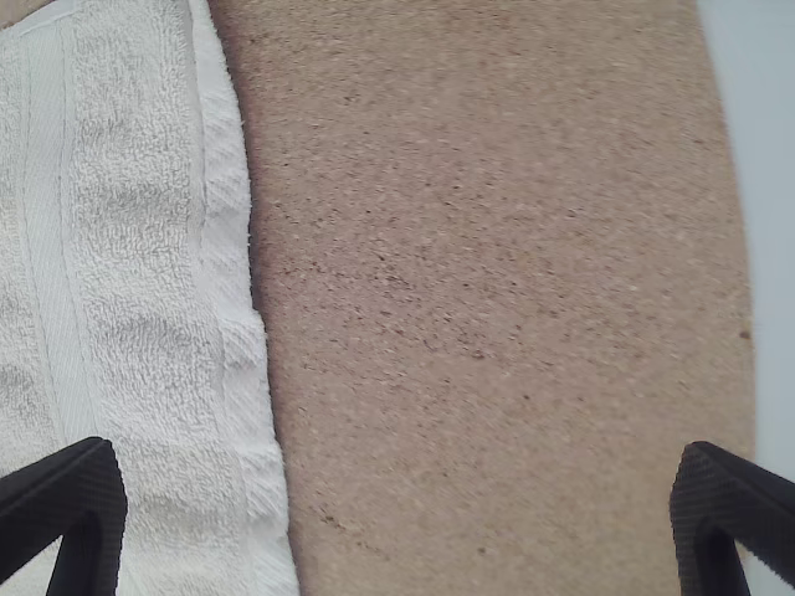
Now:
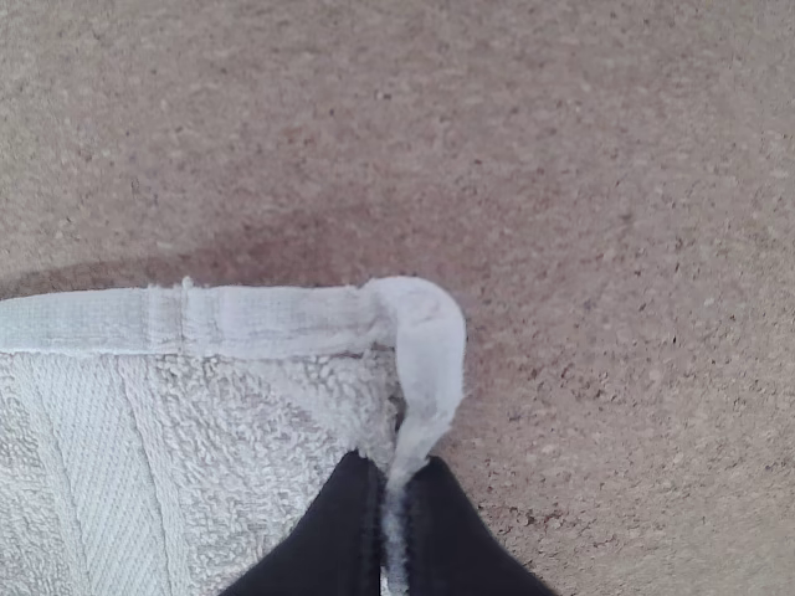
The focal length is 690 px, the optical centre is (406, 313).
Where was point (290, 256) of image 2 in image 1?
out of view
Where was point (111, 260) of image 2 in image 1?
out of view
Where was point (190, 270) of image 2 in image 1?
out of view
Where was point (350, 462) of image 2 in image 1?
on the gripper
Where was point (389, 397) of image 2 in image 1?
out of view
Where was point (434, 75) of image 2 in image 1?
out of view
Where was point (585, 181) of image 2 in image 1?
out of view
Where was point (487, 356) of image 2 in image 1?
out of view
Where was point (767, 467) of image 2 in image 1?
out of view
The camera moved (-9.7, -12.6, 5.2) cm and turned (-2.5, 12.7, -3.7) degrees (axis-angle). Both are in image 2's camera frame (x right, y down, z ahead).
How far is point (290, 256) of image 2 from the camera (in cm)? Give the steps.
Match in image 1: out of view, so can't triangulate
Depth: about 10.2 cm
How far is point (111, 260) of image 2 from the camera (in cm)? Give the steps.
Match in image 1: out of view, so can't triangulate
Depth: about 10.1 cm
